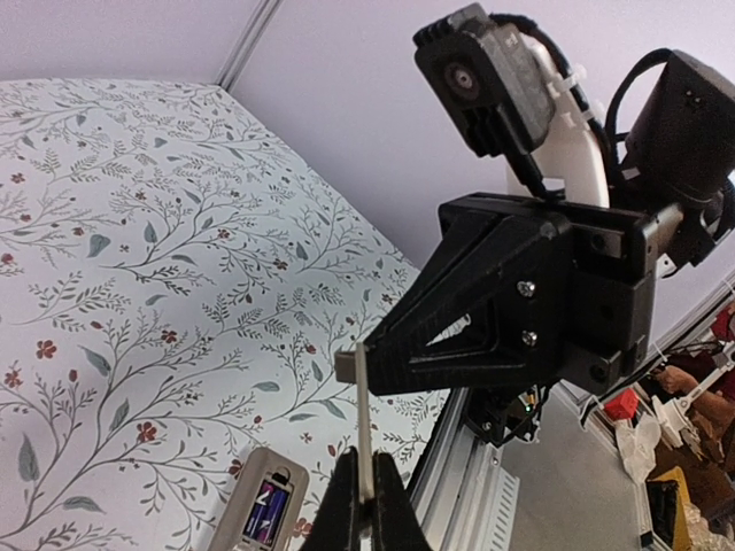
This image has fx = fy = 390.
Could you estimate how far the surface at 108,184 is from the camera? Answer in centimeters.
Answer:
36 centimeters.
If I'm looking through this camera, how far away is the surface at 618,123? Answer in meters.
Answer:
0.51 meters.
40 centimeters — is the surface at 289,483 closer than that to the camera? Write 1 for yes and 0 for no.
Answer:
1
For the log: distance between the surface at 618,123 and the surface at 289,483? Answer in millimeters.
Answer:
652 millimeters.
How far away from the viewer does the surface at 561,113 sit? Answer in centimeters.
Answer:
12 centimeters.
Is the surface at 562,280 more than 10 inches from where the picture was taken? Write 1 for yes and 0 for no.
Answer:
0
